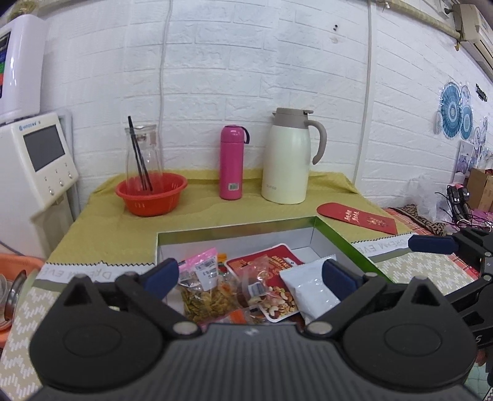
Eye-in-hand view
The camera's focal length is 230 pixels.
Question: If sunlight bounced off a mirror at the pink bottle @ (233, 141) and landed on the red envelope @ (334, 210), which way in the frame would the reflected light travel, left or right?
Answer: Right.

Question: Is it false that the red envelope @ (334, 210) sits left of the photo's centre?
Answer: Yes.

